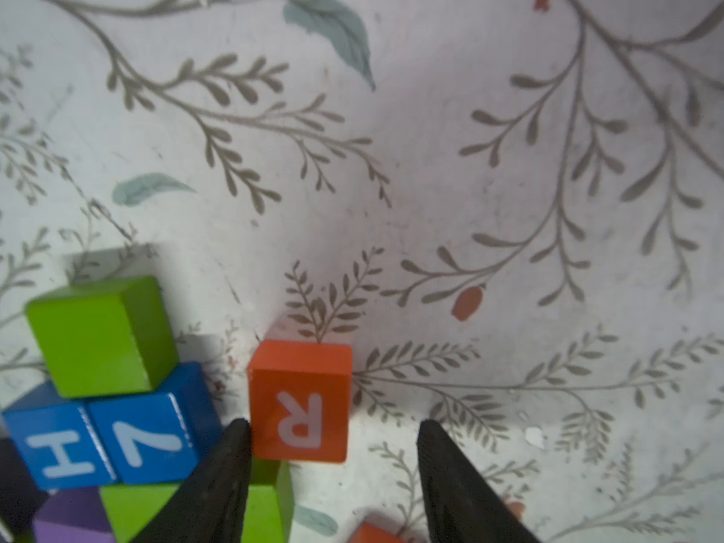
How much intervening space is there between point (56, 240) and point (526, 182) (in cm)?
13.9

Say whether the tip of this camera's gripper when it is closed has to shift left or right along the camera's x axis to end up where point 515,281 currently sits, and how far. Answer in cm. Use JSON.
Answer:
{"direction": "right", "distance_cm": 5.3}

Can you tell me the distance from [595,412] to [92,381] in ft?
0.515

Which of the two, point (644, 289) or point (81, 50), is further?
point (644, 289)

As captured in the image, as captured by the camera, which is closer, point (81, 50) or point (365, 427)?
point (81, 50)

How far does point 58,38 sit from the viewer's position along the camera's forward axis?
7.1cm

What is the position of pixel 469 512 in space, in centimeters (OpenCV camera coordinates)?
(2.2, 4.6, 6.6)

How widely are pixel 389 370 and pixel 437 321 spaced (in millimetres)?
22

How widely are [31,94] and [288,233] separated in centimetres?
7.8

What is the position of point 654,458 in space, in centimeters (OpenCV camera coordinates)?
(9.8, 5.9, 11.4)

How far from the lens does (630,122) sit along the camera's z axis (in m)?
0.083

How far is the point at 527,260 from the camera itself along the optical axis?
0.092m

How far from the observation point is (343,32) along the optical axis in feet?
0.244

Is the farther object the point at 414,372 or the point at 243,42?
the point at 414,372

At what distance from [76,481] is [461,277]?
0.137 metres

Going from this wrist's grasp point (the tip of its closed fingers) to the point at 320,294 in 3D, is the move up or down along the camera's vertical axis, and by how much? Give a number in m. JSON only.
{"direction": "up", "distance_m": 0.043}

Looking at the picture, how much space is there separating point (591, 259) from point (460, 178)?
0.044 meters

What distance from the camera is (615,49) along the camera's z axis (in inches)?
3.09

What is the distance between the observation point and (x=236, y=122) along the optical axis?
0.079 meters

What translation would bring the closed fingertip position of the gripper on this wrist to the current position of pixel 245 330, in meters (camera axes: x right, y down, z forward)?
(-0.030, -0.032, 0.000)

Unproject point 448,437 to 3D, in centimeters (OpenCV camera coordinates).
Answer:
(2.3, 4.3, 8.7)

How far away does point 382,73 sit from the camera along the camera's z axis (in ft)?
0.253

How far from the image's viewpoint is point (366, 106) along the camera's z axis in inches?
3.11

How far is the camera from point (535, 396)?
10.5cm

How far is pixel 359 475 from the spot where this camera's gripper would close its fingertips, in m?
0.027
